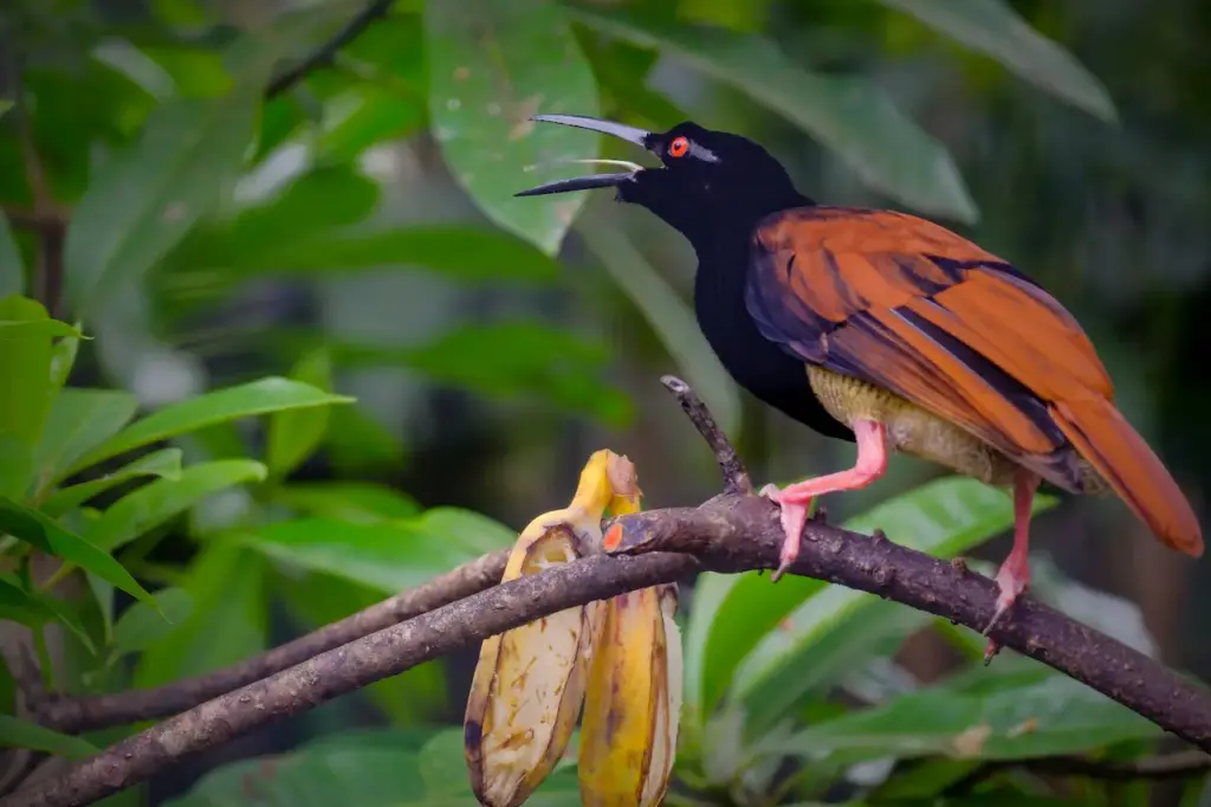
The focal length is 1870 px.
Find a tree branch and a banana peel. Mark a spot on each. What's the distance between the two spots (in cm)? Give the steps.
Tree branch: pixel (271, 659), depth ≈ 68.6 cm
Banana peel: pixel (581, 670), depth ≈ 63.2 cm
Difference across the image ≈ 11.4 cm
Depth difference = 68.6 - 63.2 = 5.4 cm
Distance = sqrt(difference across the image^2 + depth difference^2) = sqrt(11.4^2 + 5.4^2) = 12.6 cm
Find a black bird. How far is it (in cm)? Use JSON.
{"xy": [891, 339], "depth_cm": 63.9}
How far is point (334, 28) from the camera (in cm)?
86.7
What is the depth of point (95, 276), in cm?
77.1
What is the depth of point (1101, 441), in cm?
60.9
